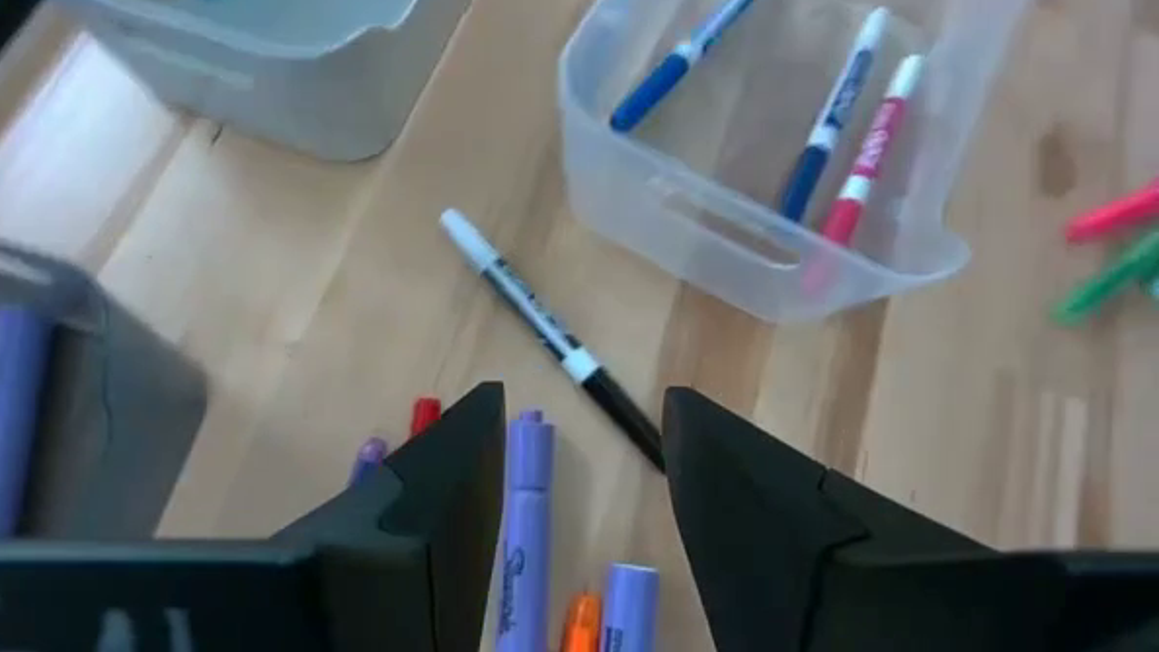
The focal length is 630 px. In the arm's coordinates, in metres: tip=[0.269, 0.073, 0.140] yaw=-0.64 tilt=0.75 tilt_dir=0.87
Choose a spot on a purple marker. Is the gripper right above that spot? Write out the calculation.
Purple marker: pixel (529, 526)
Where the gripper would land: (550, 500)
Error right in the image ≈ -0.007 m
Error up in the image ≈ -0.009 m
Image right, in the arm's axes = (cos(yaw), sin(yaw)) = (cos(-0.64), sin(-0.64)) = (0.802, -0.597)
Image up, in the arm's axes = (-sin(yaw), cos(yaw)) = (0.597, 0.802)
Move = error right * image right + error up * image up = -0.007 * (0.802, -0.597) + (-0.009) * (0.597, 0.802) = (-0.011, -0.003) m
Target = tip + move = (0.269, 0.073) + (-0.011, -0.003) = (0.258, 0.070) m
Length of the move = sqrt((-0.011)^2 + (-0.003)^2) = 0.011 m
Lined up (within 0.02 m)? 0.011 < 0.02, so yes
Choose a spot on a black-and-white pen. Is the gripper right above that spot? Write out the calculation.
Black-and-white pen: pixel (545, 332)
Where the gripper would land: (550, 500)
Error right in the image ≈ -0.002 m
Error up in the image ≈ 0.062 m
Image right, in the arm's axes = (cos(yaw), sin(yaw)) = (cos(-0.64), sin(-0.64)) = (0.802, -0.597)
Image up, in the arm's axes = (-sin(yaw), cos(yaw)) = (0.597, 0.802)
Move = error right * image right + error up * image up = -0.002 * (0.802, -0.597) + 0.062 * (0.597, 0.802) = (0.035, 0.051) m
Target = tip + move = (0.269, 0.073) + (0.035, 0.051) = (0.304, 0.124) m
Length of the move = sqrt(0.035^2 + 0.051^2) = 0.062 m
Lined up (within 0.02 m)? 0.062 >= 0.02, so no
